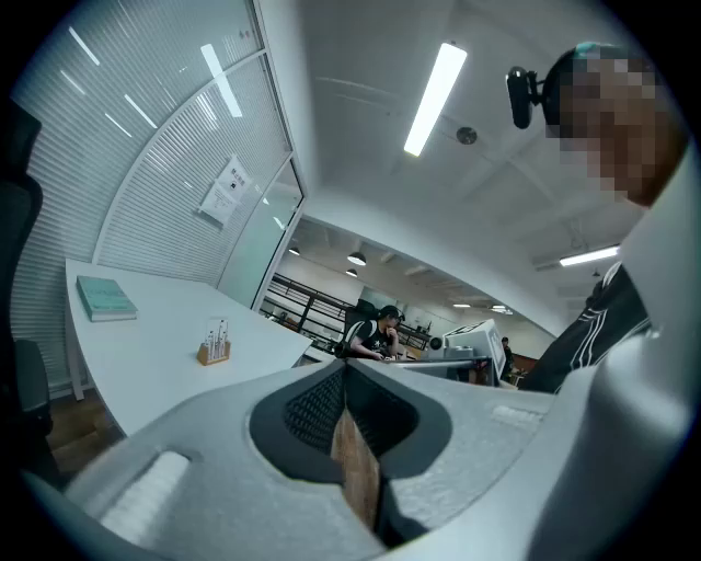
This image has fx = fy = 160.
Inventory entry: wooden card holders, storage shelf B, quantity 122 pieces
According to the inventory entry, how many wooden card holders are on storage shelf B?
The entry lists 122 pieces.
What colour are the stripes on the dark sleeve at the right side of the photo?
They are white.
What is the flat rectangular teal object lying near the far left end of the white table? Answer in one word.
Book
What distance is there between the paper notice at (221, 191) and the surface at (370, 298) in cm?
435 cm
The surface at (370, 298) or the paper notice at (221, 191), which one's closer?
the paper notice at (221, 191)
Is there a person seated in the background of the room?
Yes, there is.
